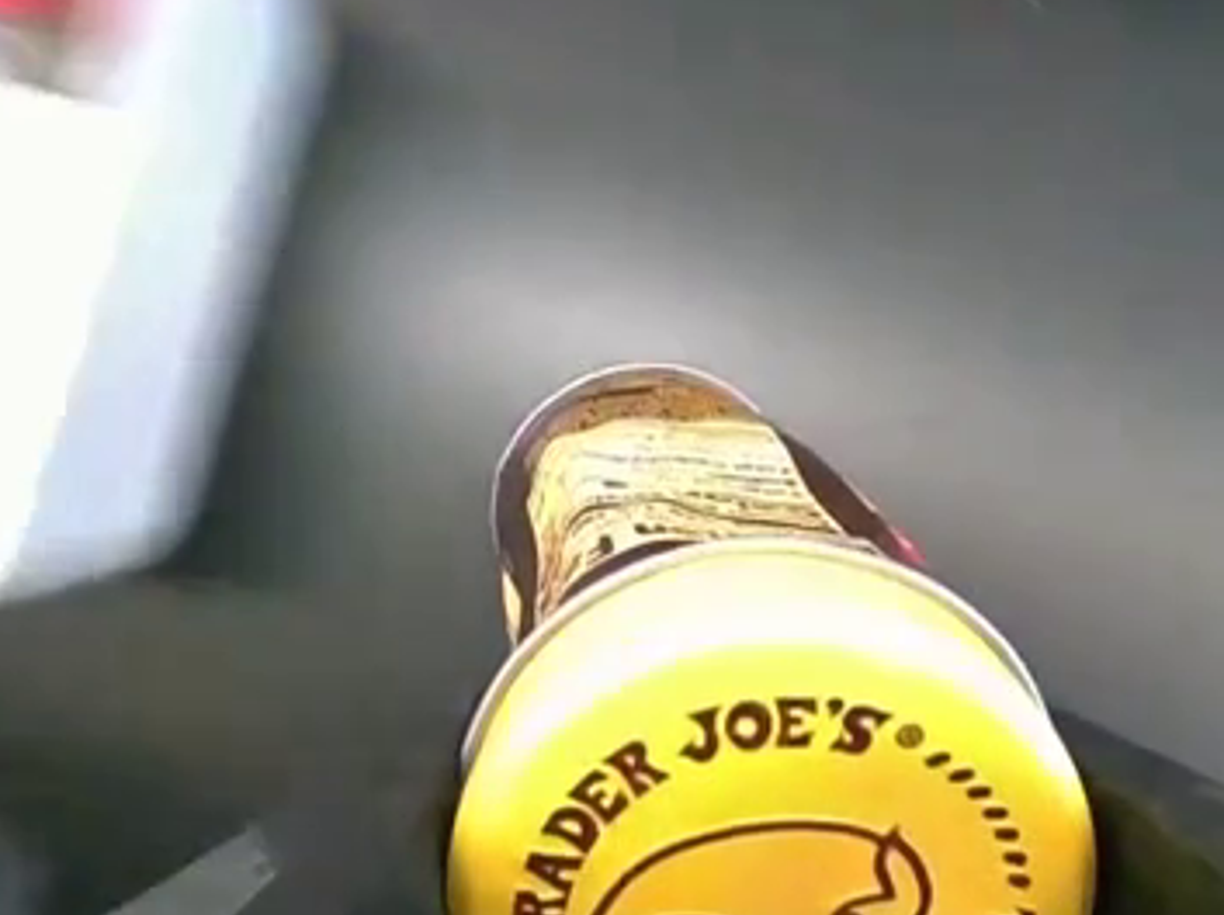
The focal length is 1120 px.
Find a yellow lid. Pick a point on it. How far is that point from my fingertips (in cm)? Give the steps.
Where the fingertips would meet: at (741, 735), depth ≈ 10.9 cm
Yellow lid: at (771, 837), depth ≈ 7.6 cm
Ahead = object depth - fingertip depth = 7.6 - 10.9 = -3.3 cm
Right of the fingertips ≈ -0.1 cm
Down from the fingertips ≈ 0.1 cm
Total distance = √(ahead² + right² + down²) = √((-3.3)² + (-0.1)² + 0.1²) = 3.3 cm
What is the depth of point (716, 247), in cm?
27.9
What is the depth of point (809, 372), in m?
0.276
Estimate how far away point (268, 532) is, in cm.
29.9
